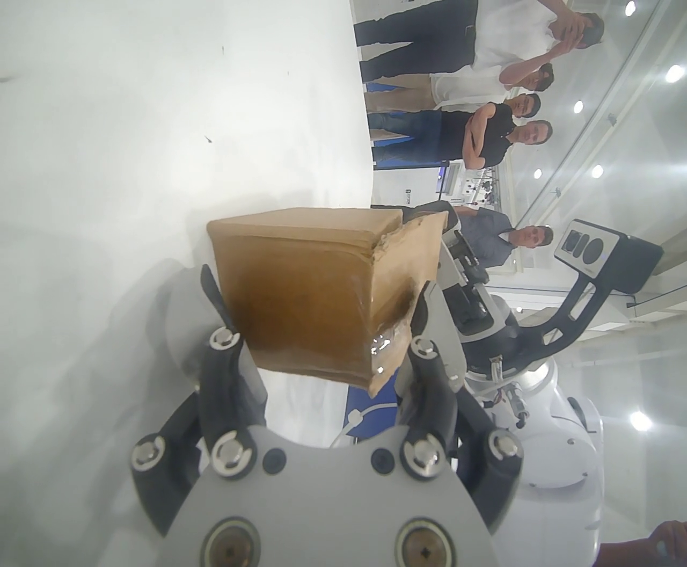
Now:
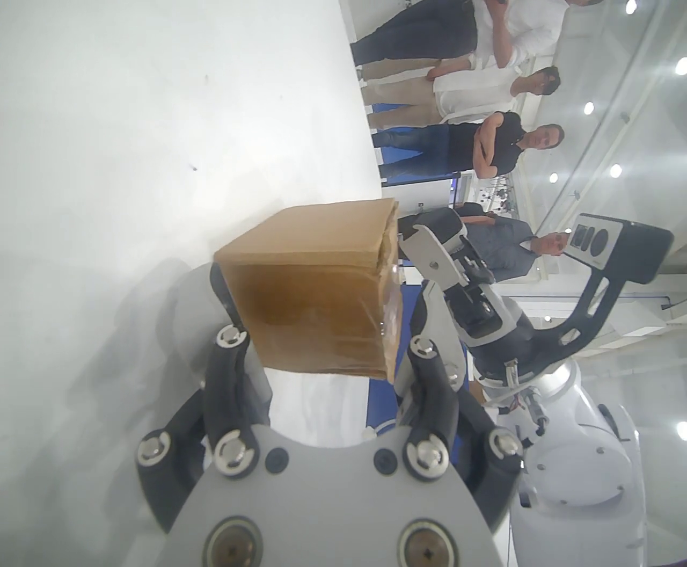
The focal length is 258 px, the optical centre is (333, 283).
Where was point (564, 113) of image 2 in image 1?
[554, 110]
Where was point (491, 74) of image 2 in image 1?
[487, 65]
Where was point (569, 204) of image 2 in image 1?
[550, 201]
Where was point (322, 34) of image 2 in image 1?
[329, 10]
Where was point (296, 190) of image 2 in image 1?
[297, 168]
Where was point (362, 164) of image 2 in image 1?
[357, 146]
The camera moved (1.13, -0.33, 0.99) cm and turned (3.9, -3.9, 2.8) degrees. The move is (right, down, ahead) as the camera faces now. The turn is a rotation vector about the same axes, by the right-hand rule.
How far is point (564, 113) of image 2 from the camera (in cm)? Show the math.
In image 1: (554, 110)
Lens distortion: too large to triangulate
Depth ≈ 395.4 cm
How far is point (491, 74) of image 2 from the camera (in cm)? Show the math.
In image 1: (487, 65)
Lens distortion: too large to triangulate
Depth ≈ 155.1 cm
